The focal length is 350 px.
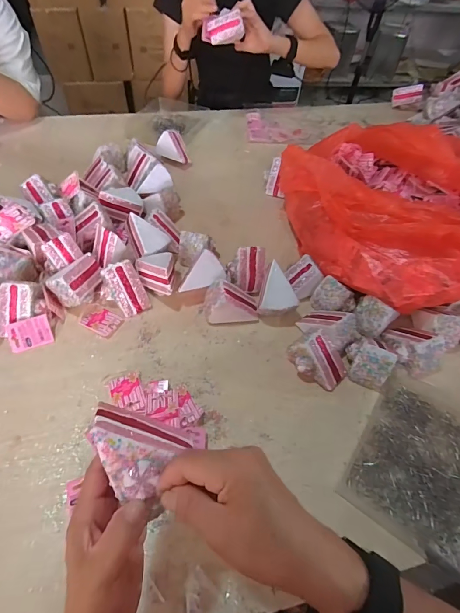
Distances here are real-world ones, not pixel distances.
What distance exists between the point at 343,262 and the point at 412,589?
1.511 ft

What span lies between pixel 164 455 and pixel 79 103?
8.172 feet

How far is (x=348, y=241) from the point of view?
0.60 meters

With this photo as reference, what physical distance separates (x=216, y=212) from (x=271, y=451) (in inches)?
22.26

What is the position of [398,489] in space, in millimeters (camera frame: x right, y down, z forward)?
(226, 244, 470)

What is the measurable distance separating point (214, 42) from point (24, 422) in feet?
3.54

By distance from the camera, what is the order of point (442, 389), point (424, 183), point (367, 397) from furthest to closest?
point (424, 183) > point (442, 389) > point (367, 397)

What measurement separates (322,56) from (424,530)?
1.34 m

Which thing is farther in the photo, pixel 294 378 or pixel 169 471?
pixel 294 378

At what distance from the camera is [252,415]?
52.3 centimetres

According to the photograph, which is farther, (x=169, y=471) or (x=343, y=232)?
(x=343, y=232)

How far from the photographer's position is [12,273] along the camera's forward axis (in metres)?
0.60

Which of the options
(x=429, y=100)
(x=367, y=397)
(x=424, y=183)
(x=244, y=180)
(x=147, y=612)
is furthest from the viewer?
(x=429, y=100)

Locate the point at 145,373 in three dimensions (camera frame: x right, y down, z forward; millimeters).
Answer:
(-132, 104, 548)

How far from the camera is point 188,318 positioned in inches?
24.43

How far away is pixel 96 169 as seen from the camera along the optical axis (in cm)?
81.2

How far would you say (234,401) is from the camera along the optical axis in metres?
0.53

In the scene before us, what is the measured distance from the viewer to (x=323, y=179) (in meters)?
0.67

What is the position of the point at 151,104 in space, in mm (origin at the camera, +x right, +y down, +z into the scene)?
(-257, -667, 1157)

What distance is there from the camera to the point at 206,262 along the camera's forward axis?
61.6cm

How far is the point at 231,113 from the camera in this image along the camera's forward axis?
1.15m

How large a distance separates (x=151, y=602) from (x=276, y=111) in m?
1.29

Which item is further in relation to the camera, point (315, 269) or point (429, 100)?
point (429, 100)
